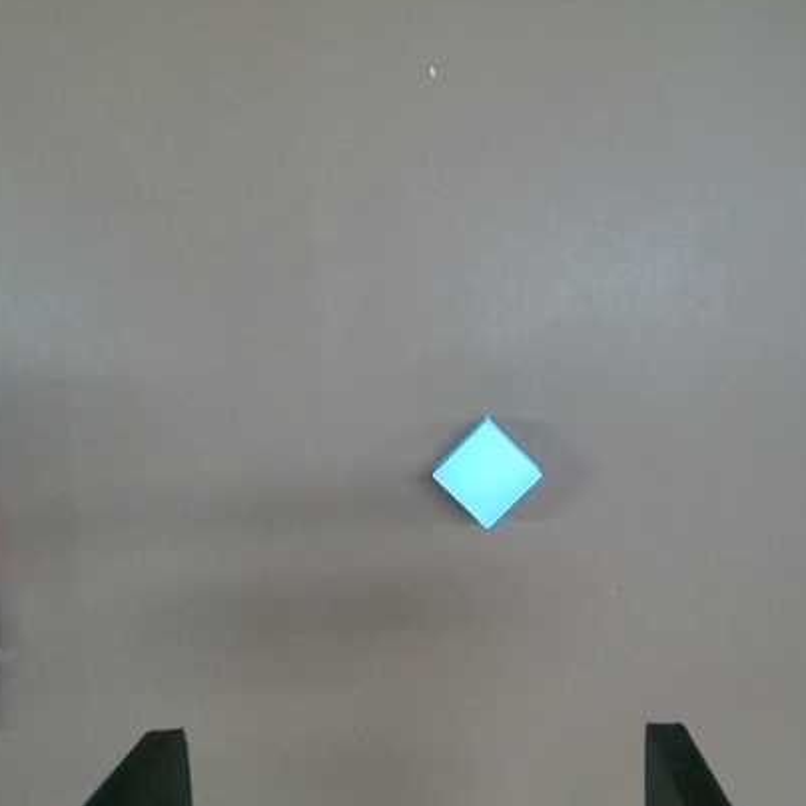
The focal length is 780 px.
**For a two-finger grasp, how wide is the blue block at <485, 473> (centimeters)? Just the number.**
6.3

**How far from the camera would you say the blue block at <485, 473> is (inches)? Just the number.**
23.3

